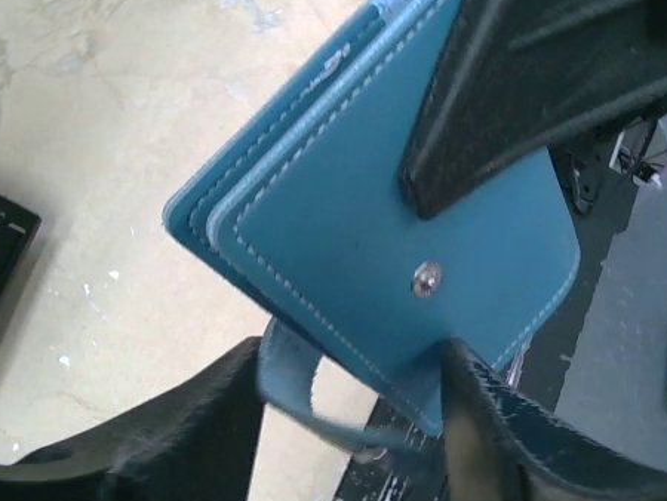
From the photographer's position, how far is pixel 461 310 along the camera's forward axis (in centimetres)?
13.8

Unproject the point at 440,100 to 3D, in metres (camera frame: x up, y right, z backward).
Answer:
(0.028, 0.020, -0.105)

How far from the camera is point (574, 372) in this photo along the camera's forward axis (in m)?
0.510

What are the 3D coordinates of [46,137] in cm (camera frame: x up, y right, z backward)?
(9.0, -22.8, -48.0)

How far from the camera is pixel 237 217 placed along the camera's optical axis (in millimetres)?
94

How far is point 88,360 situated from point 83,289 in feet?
0.177

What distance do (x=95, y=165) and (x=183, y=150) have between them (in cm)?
6.9

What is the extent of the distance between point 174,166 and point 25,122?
0.385ft

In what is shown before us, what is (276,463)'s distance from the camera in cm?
44.8

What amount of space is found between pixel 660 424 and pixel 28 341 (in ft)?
1.781

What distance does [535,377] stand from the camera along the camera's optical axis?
50.1 centimetres

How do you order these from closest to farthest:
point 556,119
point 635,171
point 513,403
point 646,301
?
1. point 513,403
2. point 556,119
3. point 646,301
4. point 635,171

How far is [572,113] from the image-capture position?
0.121 meters

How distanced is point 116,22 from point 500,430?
53.4 centimetres

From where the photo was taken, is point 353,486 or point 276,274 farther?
point 353,486

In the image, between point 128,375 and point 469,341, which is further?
point 128,375

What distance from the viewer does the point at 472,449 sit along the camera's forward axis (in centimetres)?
9.2

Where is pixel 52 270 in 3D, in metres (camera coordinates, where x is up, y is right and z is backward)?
(-0.015, -0.211, -0.454)

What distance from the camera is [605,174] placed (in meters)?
0.574

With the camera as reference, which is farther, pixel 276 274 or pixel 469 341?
pixel 469 341

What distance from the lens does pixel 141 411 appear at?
0.095 meters

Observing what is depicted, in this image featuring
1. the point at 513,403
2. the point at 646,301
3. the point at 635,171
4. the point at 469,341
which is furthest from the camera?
the point at 635,171

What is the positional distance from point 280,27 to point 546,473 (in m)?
0.548
